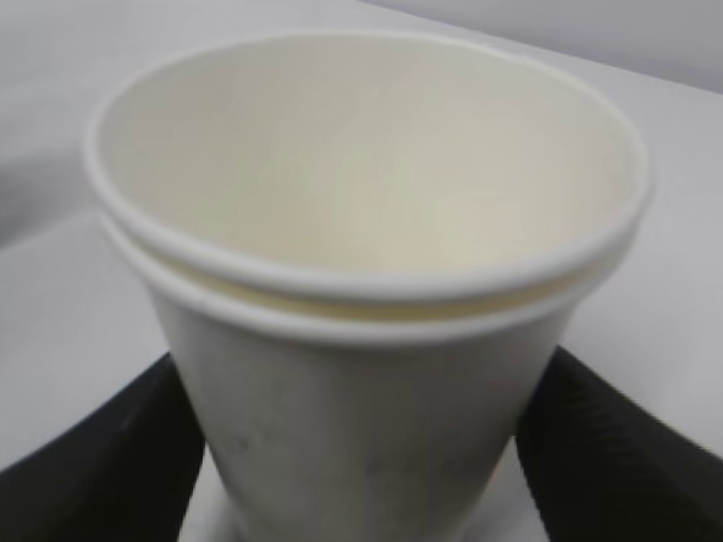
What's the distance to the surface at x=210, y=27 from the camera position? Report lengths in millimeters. 397mm
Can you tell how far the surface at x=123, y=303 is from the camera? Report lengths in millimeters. 188mm
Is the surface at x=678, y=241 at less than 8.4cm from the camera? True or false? false
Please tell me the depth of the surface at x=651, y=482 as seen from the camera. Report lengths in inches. 2.9in
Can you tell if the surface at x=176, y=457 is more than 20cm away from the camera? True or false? false
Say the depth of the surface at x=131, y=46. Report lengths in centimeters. 37.0cm
